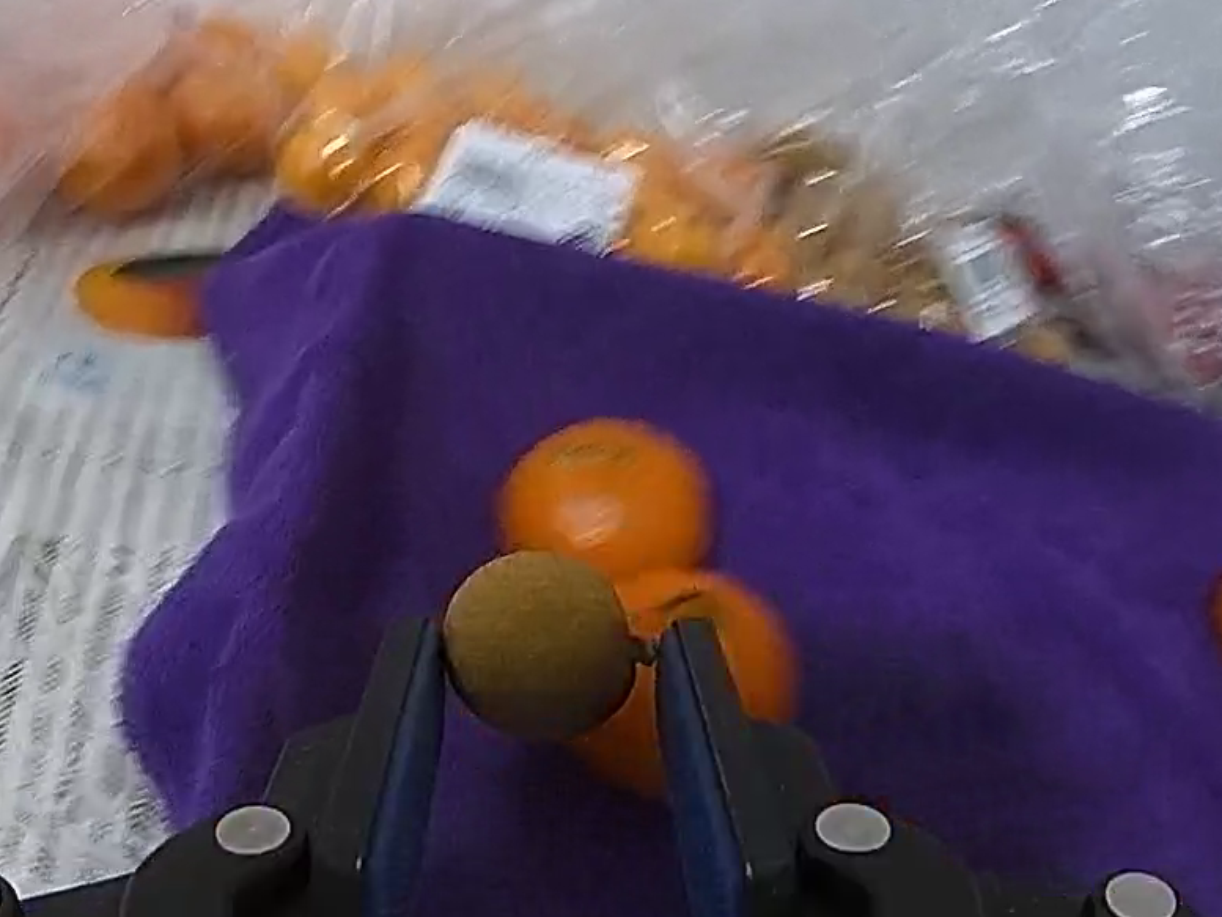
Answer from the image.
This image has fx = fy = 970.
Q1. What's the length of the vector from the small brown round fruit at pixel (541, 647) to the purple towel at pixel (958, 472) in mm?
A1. roughly 189 millimetres

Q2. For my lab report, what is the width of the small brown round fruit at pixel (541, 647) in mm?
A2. roughly 23 millimetres

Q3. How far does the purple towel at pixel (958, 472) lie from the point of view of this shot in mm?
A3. roughly 262 millimetres

